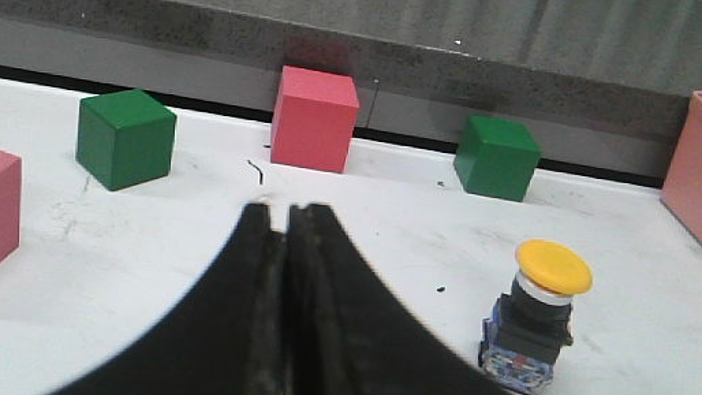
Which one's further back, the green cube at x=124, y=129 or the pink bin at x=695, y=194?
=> pink bin
